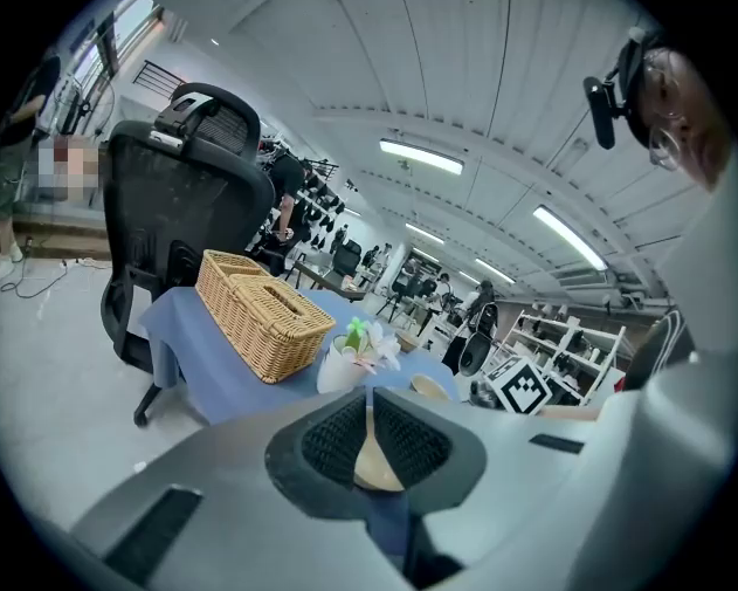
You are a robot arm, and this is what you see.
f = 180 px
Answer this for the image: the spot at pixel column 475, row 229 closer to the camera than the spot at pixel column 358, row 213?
yes

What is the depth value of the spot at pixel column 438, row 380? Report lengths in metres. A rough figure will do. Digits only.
0.6

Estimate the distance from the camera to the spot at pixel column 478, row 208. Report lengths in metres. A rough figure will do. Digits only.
2.8

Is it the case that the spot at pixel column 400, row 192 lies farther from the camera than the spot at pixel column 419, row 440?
yes

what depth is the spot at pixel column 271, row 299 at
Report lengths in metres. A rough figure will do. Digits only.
0.3

